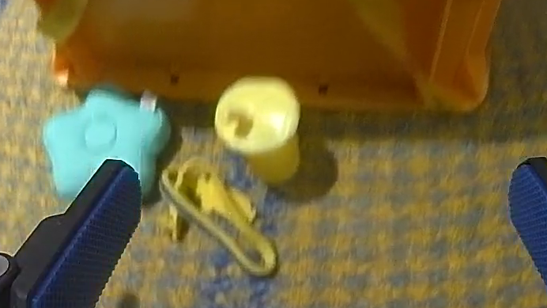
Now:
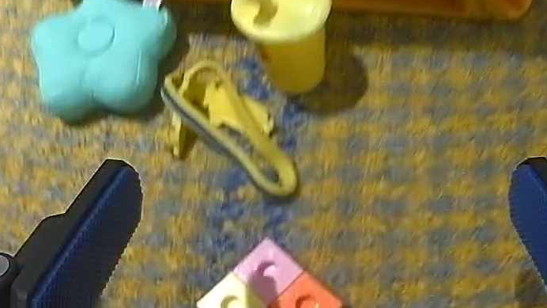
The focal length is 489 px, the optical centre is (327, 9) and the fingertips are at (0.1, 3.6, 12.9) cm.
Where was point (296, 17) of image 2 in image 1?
[269, 131]
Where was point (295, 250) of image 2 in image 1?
out of view
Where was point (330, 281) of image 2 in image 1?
out of view
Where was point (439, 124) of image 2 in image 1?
[398, 209]
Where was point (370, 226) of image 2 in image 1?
[338, 298]
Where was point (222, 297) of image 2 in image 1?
out of view
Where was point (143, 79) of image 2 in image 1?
[143, 174]
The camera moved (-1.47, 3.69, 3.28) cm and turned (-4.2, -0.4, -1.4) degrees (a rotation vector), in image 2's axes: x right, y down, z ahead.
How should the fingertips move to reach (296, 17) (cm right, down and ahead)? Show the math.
Match in image 1: (269, 131)
Lens distortion: small
With the camera's turn undone = (269, 131) rotated by (4.2, 0.4, 1.4) degrees = (271, 92)
Parallax in y = 92 - 17 = 75 px
Pixels from centre = 92 - 9 = 83 px
Depth = (focal length · move down - pixels from centre · move ahead) / parallax = (489 · 3.69 - 83 · 3.28) / 75 = (1804.41 - 272.24) / 75 = 1532.17 / 75 = 20.4 cm
Right of the camera = (x - centre x) · depth / focal length = (296 - 327) · 20.4 / 489 = -1.3 cm
Down from the camera = (y - centre y) · depth / focal length = (17 - 9) · 20.4 / 489 = 0.3 cm
Offset = (right, down, depth) - fingertips = (-1.3, 0.3, 20.4) - (0.1, 3.6, 12.9) = (-1.4, -3.3, 7.5) cm
Between the fingers? no
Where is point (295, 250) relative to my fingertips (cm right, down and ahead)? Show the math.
Match in image 1: out of view, so can't triangulate
Depth ≈ 18.5 cm
Right of the camera ≈ -1.3 cm
Down from the camera ≈ 10.0 cm
Offset = (right, down, depth) - fingertips = (-1.3, 10.0, 18.5) - (0.1, 3.6, 12.9) = (-1.4, 6.4, 5.6) cm
Between the fingers? no
